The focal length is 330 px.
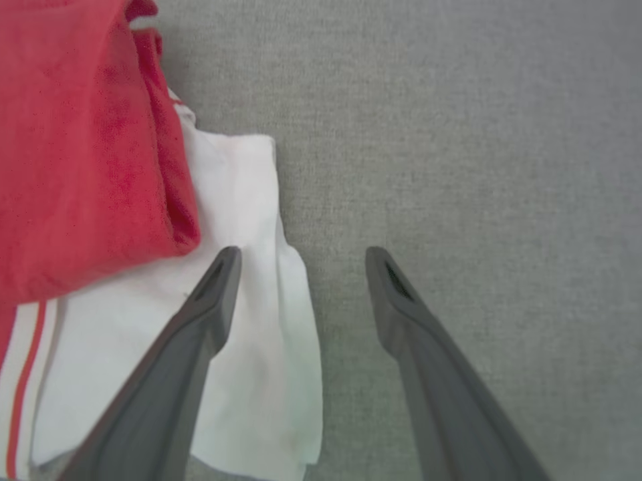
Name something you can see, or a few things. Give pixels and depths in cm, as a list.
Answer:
- garment (7, 168): 10.6 cm

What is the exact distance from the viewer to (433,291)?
0.448ft

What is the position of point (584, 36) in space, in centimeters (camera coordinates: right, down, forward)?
(14.1, -11.0, 17.5)

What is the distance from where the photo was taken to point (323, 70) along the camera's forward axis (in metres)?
0.15

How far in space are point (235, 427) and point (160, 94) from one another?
4.98 inches

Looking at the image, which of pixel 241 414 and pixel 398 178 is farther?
pixel 398 178

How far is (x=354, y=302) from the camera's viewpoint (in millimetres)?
133

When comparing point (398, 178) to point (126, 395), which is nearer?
point (126, 395)

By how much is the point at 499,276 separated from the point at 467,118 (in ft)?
0.24

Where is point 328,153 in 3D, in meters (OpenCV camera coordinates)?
(0.003, -0.038, 0.143)

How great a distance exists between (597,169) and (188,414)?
0.19 meters

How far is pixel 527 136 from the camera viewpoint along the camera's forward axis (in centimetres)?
15.5

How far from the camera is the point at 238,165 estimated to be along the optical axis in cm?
12.8

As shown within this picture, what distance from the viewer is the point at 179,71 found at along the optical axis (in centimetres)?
14.6

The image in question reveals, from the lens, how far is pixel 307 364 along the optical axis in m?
0.12

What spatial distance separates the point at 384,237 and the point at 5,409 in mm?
159

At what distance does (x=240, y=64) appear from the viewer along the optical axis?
15.0 cm

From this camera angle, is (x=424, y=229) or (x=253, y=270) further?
(x=424, y=229)
